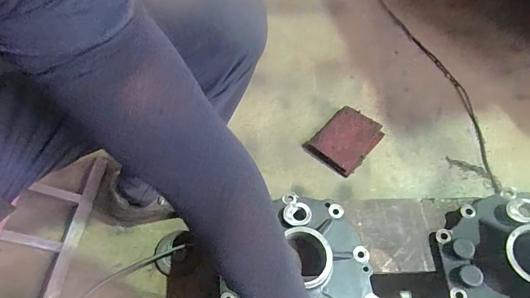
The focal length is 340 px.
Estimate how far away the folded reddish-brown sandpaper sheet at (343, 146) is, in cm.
80.6
